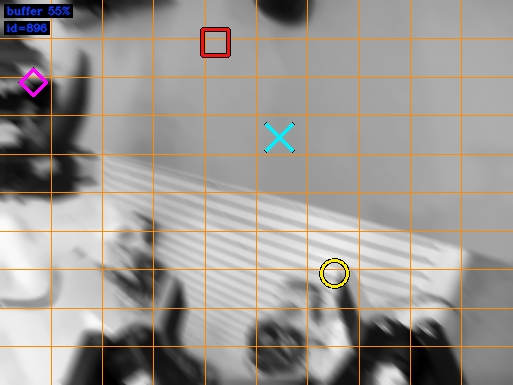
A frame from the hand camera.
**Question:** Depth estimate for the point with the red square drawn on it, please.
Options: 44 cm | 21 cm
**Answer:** 44 cm

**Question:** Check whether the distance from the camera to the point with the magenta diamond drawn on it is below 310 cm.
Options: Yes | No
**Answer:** Yes

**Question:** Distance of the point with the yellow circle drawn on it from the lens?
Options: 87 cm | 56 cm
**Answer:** 56 cm

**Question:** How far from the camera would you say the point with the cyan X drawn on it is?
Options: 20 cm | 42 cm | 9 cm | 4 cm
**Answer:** 42 cm

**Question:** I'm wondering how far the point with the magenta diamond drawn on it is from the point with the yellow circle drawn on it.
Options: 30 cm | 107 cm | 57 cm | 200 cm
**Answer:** 200 cm

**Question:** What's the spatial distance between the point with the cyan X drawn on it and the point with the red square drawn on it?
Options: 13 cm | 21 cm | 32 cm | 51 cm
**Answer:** 21 cm

